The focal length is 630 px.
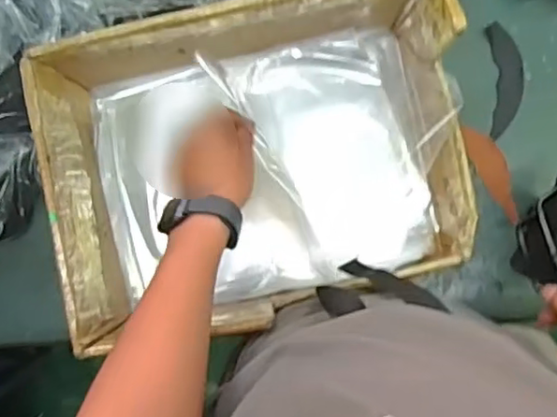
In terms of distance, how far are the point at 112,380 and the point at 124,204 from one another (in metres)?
0.327

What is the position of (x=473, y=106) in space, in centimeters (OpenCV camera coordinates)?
(23.8, -12.6, 78.3)

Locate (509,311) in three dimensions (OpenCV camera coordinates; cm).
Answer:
(27.2, 12.1, 77.3)

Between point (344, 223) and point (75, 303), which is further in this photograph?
point (344, 223)

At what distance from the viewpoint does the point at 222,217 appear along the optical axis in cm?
57.0

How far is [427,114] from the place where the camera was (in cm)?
72.1

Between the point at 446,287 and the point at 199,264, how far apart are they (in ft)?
1.211

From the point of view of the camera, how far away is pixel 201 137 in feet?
1.977

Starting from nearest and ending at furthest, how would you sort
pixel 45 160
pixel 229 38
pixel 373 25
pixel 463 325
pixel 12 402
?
pixel 463 325
pixel 45 160
pixel 229 38
pixel 373 25
pixel 12 402

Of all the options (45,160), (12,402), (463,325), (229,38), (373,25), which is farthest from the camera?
(12,402)

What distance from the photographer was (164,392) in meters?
0.469

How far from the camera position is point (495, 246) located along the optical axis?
2.566 feet

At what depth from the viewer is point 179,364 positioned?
0.491 metres

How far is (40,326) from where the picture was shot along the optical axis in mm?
778

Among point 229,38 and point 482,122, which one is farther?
point 482,122

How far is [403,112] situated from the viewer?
759 millimetres

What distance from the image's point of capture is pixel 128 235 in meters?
0.746

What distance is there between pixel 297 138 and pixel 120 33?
0.893 feet

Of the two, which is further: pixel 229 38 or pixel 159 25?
pixel 229 38

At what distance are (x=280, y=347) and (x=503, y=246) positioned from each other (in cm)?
37.6

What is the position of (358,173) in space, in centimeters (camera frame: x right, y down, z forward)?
(9.7, -4.4, 77.9)

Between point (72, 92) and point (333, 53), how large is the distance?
312 mm

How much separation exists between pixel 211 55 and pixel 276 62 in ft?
0.335
